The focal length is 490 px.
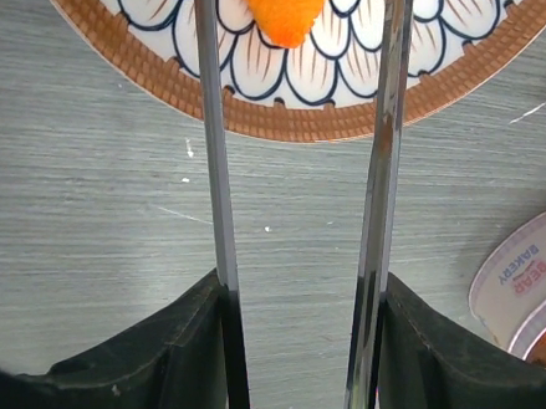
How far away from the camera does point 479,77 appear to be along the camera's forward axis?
19.4 cm

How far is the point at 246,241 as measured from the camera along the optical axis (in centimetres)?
27.0

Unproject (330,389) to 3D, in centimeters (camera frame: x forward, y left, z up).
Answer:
(39.5, -4.7, -15.3)

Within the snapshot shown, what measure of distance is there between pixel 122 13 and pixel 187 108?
0.115 feet

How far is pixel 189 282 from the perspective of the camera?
27.8 cm

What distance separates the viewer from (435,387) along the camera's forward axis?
7.0 cm

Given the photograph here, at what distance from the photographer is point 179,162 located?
22.9 centimetres

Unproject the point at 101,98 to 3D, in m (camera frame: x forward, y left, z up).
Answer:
(0.202, 0.068, 0.042)

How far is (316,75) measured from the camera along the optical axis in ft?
0.64

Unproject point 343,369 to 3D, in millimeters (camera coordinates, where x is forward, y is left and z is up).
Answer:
(381, -57, -132)

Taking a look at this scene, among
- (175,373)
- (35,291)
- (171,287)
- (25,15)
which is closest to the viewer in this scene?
(175,373)

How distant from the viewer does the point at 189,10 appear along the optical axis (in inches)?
6.80

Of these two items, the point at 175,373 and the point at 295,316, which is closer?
the point at 175,373

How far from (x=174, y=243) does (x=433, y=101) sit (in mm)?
145

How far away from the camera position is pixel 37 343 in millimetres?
276

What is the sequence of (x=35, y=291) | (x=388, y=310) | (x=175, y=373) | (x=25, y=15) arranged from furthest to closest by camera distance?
(x=35, y=291) > (x=25, y=15) > (x=388, y=310) > (x=175, y=373)

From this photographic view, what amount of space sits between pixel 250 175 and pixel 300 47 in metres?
0.07

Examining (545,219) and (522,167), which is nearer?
(522,167)

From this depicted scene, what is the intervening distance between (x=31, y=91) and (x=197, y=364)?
14.3 centimetres

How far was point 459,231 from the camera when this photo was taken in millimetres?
314

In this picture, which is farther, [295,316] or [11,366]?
[295,316]

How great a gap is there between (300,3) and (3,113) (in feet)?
0.40

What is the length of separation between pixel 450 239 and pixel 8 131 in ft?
0.84
